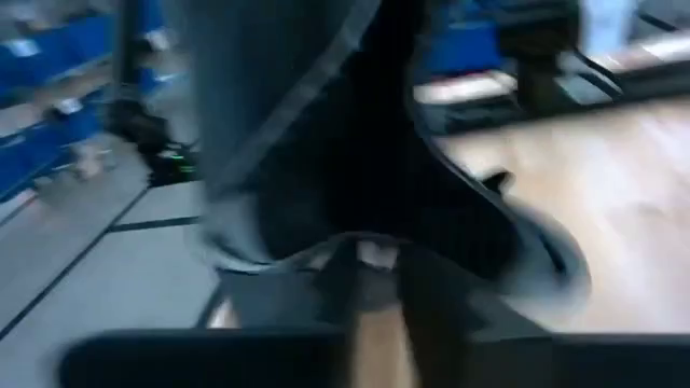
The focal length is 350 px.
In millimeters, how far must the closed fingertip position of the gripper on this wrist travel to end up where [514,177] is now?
324

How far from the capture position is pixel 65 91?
9.985 feet

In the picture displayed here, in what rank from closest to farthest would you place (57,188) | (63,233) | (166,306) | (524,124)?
(524,124) → (166,306) → (63,233) → (57,188)

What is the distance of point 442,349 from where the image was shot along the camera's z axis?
0.068m

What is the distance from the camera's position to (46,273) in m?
2.051

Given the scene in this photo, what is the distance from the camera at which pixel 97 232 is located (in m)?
2.275

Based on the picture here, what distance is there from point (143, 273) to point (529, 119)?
189.7 cm

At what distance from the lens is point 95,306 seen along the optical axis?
1667 mm

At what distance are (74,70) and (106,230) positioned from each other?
5.850 feet

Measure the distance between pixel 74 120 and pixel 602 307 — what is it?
3961 mm

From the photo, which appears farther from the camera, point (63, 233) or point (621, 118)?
point (63, 233)

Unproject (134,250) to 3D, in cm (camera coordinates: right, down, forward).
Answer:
(-120.0, 30.4, 196.7)

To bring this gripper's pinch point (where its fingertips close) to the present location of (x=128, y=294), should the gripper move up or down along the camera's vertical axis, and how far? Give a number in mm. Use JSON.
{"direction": "down", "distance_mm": 452}

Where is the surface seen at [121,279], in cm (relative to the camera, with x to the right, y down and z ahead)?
(-115.4, 42.5, 178.0)

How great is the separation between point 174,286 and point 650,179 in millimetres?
1742

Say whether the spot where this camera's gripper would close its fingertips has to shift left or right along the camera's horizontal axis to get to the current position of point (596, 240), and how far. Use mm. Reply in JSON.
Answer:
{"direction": "right", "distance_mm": 199}

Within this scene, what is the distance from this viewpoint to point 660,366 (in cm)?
3.6

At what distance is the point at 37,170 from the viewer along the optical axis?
278.6 cm

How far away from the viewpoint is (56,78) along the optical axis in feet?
9.728

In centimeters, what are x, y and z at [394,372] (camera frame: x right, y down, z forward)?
(3.5, 12.9, 25.5)

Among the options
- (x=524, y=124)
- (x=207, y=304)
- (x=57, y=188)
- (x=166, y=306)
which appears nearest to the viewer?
(x=207, y=304)

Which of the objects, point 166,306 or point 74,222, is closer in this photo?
point 166,306

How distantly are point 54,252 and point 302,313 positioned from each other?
2.865 meters

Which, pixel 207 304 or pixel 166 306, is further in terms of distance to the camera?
pixel 166 306

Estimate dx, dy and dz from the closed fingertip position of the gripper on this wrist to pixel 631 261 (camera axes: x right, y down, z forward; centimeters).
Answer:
(20.9, 3.1, 15.8)

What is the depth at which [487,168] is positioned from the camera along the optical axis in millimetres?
405

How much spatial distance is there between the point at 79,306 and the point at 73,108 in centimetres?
225.1
